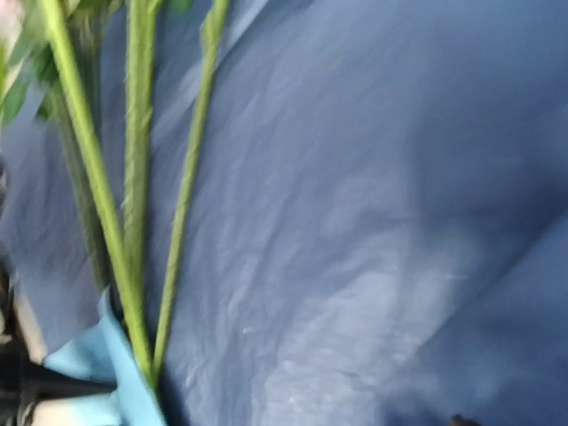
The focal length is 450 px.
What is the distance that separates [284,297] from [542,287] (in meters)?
0.107

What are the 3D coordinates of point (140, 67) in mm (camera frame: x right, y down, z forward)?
(-84, -89, 260)

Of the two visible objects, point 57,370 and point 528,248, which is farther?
point 57,370

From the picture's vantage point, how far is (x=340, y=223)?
0.575ft

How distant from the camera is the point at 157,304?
262 mm

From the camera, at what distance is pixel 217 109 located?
219mm

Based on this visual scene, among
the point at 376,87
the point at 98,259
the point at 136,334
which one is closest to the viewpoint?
the point at 376,87

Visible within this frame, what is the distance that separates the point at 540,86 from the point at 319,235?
99 millimetres

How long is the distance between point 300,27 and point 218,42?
5.3cm

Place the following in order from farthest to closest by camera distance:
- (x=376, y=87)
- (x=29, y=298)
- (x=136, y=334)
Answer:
(x=29, y=298), (x=136, y=334), (x=376, y=87)

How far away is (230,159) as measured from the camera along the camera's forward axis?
21.5 centimetres

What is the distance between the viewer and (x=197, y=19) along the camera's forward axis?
0.227 m

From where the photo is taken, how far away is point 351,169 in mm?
170

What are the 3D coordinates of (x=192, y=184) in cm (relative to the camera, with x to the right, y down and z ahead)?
(-4.6, -1.5, 23.6)

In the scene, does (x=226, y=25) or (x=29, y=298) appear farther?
(x=29, y=298)

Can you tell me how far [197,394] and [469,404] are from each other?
0.156m

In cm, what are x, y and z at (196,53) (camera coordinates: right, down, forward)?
(-4.4, -8.4, 22.9)

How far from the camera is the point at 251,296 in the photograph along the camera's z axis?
21.0cm

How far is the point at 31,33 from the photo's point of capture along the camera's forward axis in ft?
0.785

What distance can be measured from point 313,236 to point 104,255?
0.188 m

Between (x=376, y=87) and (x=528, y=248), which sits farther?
(x=376, y=87)

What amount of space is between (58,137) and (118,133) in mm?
119

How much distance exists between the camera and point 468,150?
138mm
